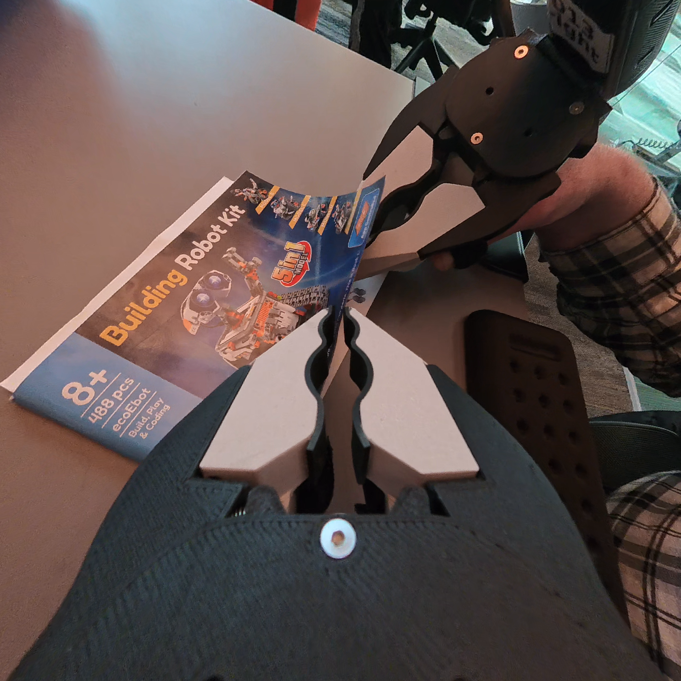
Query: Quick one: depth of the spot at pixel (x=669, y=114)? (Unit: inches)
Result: About 111.2 in
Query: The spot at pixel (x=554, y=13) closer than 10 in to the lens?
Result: Yes
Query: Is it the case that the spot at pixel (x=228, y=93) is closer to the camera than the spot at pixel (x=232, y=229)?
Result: No
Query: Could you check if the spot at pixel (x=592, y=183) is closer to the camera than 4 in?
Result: No
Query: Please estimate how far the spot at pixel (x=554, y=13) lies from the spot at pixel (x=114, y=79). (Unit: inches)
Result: About 10.4 in
